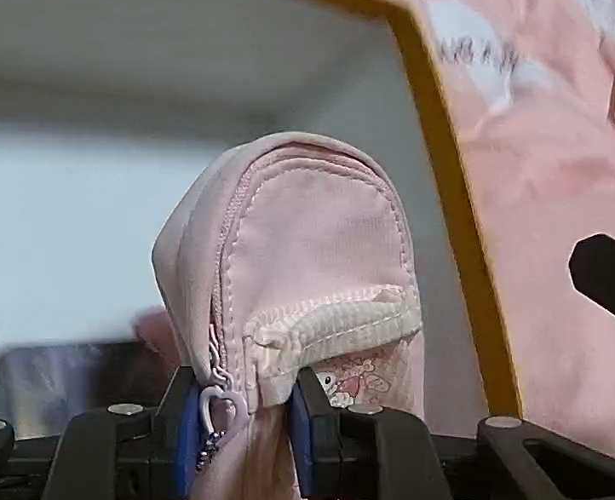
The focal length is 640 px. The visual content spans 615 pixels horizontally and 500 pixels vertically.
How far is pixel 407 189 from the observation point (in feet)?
0.88

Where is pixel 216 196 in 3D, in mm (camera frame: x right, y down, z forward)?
(-20, -12, 140)

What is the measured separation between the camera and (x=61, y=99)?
0.27 metres

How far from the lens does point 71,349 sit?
0.21m

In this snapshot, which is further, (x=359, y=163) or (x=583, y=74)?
(x=583, y=74)

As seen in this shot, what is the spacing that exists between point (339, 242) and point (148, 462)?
3.15 inches

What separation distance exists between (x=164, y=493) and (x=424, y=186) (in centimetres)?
19.1

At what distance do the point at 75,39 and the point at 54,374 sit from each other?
0.13 m

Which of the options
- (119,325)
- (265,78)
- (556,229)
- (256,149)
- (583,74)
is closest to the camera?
(256,149)

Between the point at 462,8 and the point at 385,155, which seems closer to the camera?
the point at 385,155

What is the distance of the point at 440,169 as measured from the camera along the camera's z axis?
0.26 metres

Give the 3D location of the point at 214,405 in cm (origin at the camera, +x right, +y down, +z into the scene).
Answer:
(-1.9, 3.3, 13.0)

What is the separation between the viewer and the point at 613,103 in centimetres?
57.1

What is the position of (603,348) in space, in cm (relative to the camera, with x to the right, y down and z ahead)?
(14.6, 4.9, 28.6)

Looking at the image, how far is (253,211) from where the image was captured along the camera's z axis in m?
0.14

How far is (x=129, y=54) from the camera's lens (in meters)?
0.25

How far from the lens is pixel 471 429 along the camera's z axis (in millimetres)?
241

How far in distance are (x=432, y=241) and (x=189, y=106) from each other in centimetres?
13.9

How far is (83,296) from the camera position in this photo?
248mm

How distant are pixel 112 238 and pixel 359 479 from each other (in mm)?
191

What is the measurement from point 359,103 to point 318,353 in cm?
17.3

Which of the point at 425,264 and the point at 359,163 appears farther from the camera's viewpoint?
the point at 425,264

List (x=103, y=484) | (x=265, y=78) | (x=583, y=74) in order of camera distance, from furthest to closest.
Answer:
(x=583, y=74)
(x=265, y=78)
(x=103, y=484)
